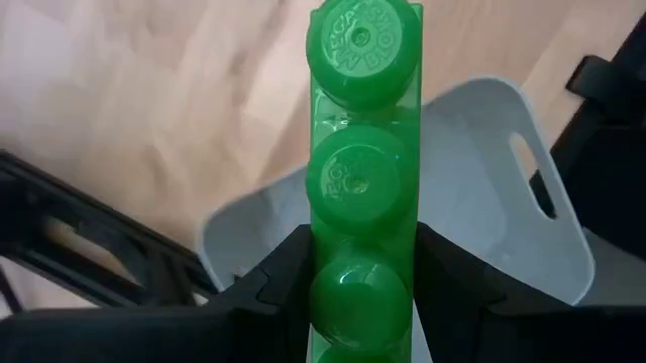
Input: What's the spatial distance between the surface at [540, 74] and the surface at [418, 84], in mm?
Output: Approx. 223 mm.
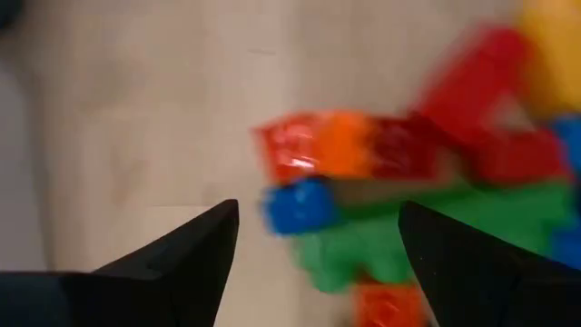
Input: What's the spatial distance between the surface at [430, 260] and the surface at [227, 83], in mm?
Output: Approx. 150 mm.
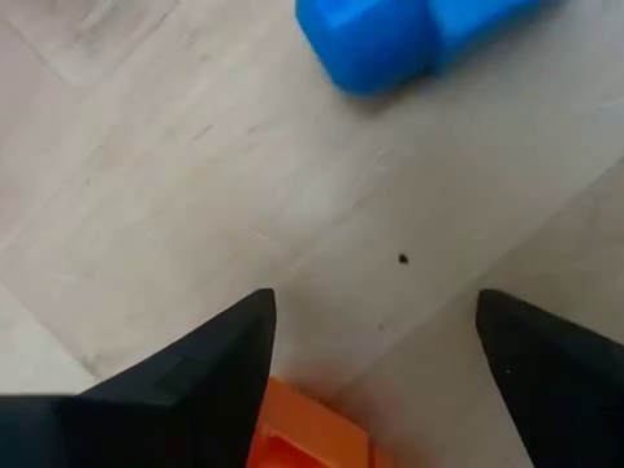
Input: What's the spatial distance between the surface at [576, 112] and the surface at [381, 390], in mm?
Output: Approx. 86 mm.
